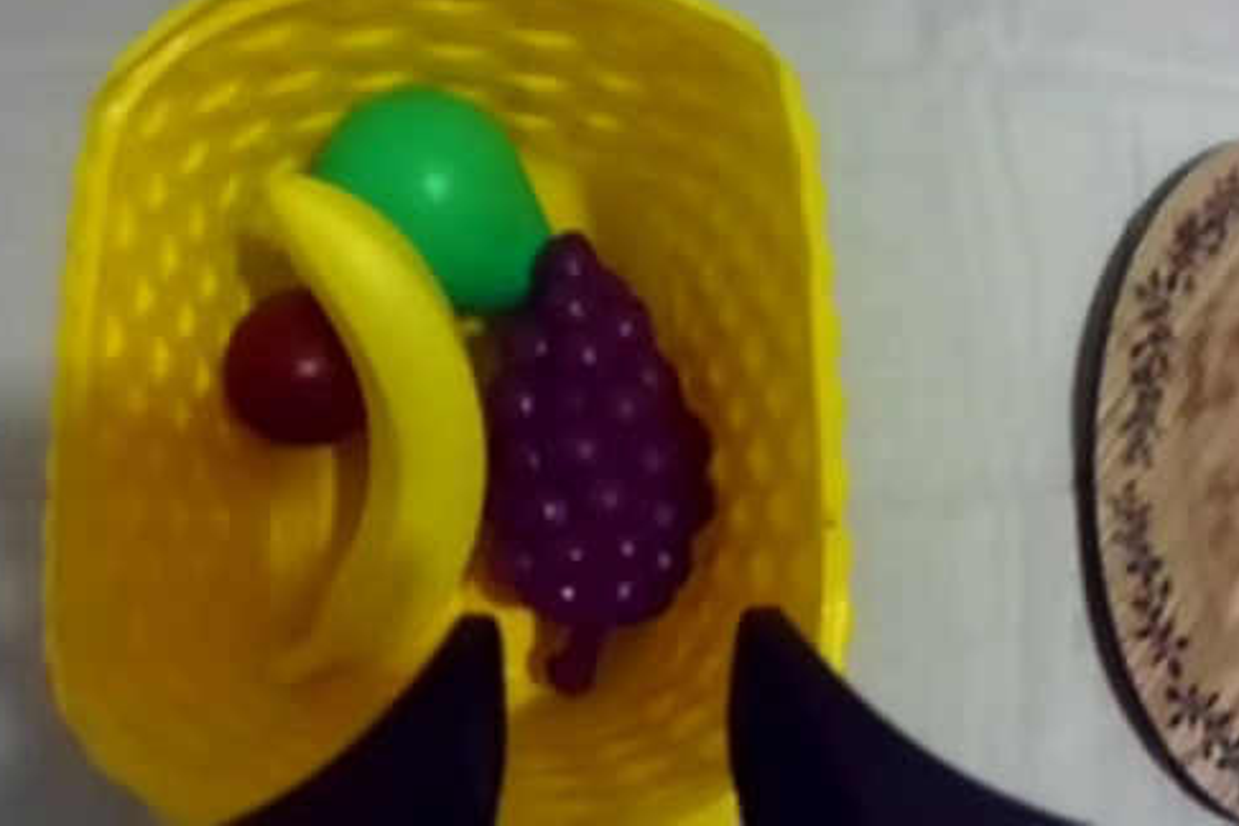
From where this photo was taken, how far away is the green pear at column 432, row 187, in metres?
about 0.267 metres

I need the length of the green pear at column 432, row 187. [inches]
about 2.7 inches

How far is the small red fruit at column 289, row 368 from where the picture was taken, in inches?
about 10.7 inches

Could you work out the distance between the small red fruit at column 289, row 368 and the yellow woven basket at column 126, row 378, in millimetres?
about 50 millimetres

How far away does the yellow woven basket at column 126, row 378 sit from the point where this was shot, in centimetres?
about 23.6 centimetres

